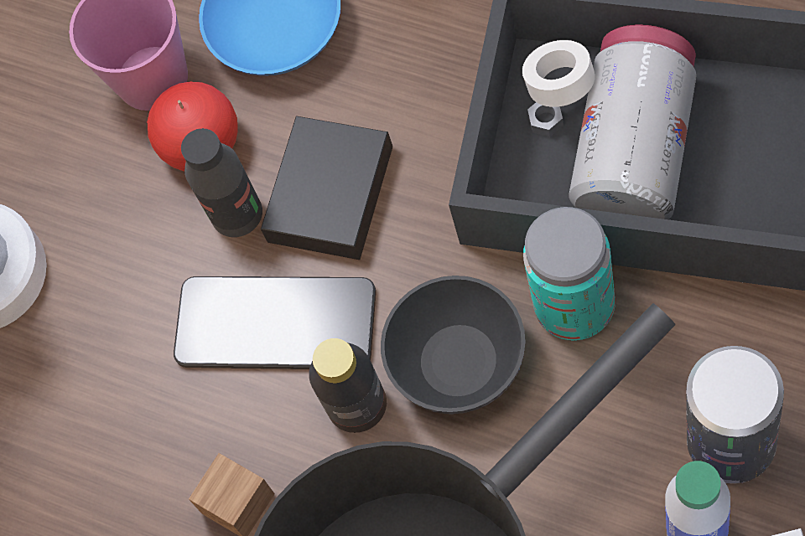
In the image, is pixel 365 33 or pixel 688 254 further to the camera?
pixel 365 33

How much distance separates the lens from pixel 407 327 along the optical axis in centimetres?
143.2

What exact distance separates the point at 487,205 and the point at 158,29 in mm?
348

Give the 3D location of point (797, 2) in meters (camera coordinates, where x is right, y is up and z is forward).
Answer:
(0.324, 0.218, 1.517)

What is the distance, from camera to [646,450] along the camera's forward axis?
1388mm

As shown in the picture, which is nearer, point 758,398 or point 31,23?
point 758,398

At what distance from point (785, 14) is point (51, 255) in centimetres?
62.0

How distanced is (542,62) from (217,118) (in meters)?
0.26

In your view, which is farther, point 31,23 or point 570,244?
point 31,23

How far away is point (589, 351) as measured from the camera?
142.5cm

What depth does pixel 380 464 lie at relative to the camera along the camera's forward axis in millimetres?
1332

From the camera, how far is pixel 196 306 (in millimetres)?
1478

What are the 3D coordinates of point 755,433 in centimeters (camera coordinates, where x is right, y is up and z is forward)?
(24.1, -11.3, 126.1)

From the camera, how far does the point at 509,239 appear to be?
144.6cm

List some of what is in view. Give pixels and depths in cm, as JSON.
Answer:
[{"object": "box", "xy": [327, 188], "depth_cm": 148.0}]

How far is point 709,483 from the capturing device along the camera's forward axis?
48.65 inches

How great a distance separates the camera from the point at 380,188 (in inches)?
59.13

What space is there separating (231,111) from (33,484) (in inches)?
13.25
